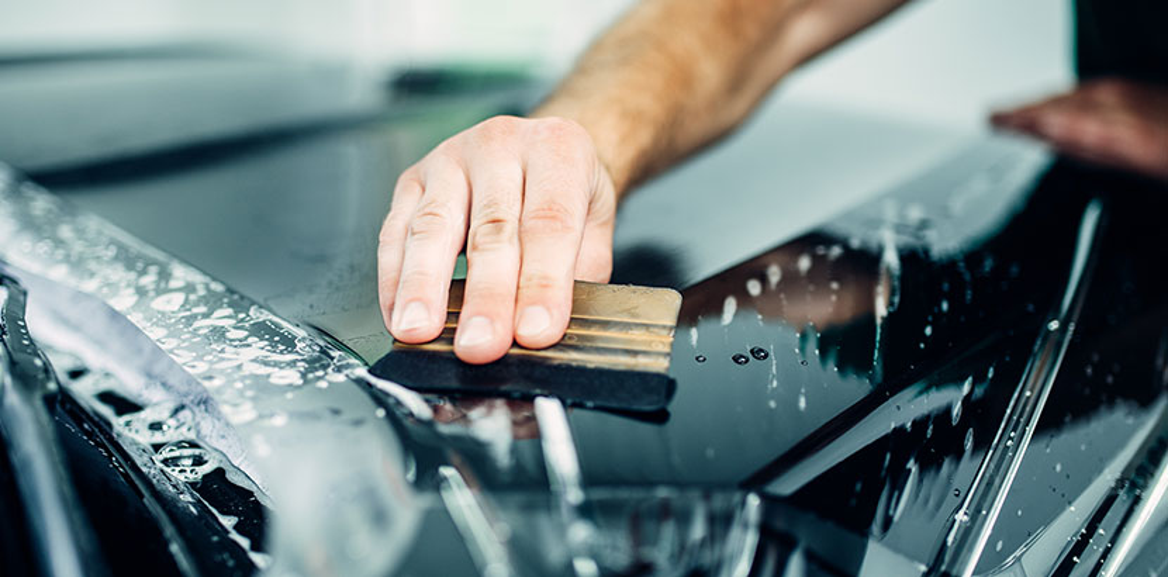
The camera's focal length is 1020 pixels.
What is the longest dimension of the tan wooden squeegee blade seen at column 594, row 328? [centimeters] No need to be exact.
Best guess, 10cm.

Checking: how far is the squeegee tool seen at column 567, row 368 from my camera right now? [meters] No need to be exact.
Maybe 0.33m.

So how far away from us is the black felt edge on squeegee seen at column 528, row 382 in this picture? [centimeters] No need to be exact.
32cm from the camera.

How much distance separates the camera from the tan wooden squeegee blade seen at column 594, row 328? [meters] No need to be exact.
That's 0.35m.

